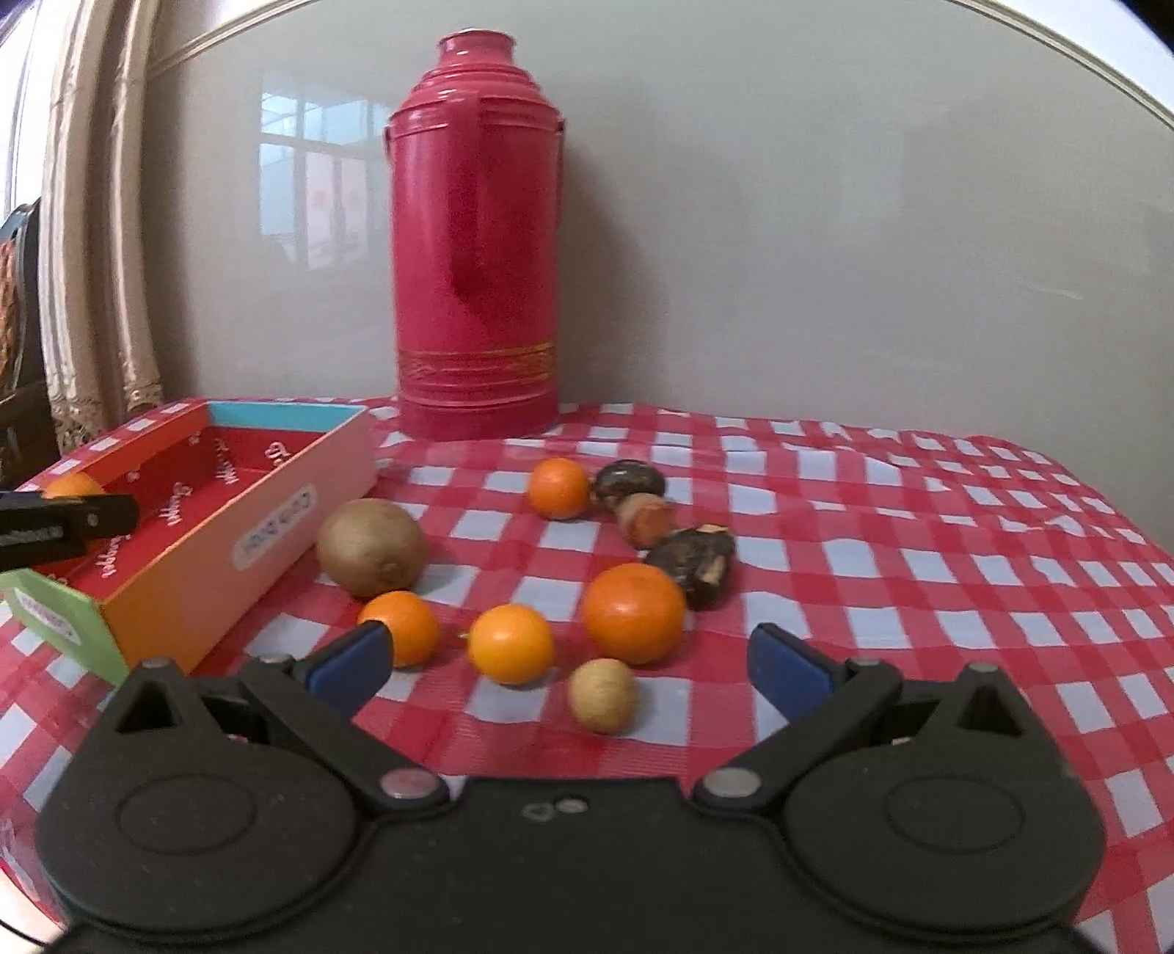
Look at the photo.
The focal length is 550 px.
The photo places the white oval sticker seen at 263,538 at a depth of 254 mm.
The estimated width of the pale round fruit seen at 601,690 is 25 mm.
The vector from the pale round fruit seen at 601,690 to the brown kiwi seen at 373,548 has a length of 130 mm.
